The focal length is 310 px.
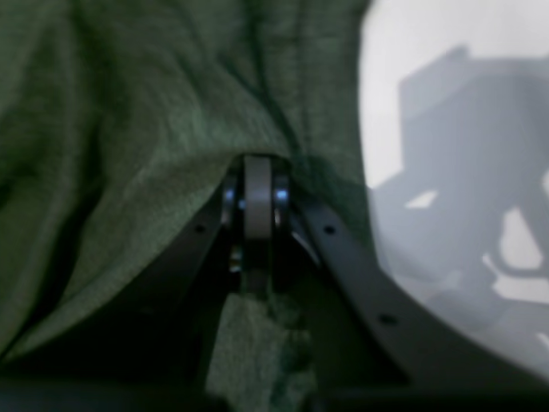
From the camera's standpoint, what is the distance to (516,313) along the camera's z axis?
0.114 m

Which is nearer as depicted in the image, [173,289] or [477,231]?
[173,289]

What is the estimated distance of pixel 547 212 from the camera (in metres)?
0.099

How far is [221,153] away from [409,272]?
0.269 feet

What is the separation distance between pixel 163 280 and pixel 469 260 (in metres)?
0.101

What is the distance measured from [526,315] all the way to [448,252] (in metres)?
0.037

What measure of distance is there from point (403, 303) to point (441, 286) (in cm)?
6.5

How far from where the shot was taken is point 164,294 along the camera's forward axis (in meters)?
0.061

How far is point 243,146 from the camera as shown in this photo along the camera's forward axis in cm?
11.6

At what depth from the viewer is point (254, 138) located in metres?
0.115

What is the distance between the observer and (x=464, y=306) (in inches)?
4.58

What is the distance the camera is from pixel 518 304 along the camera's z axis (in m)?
0.112

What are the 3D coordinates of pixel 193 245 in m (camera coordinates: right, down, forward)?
(-0.020, 0.010, 0.077)

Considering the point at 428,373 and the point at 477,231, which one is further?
the point at 477,231

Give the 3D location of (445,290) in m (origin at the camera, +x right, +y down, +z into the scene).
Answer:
(0.062, 0.031, 0.115)

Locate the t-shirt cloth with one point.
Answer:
[69,143]

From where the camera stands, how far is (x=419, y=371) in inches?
1.88

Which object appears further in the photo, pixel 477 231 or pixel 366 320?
pixel 477 231
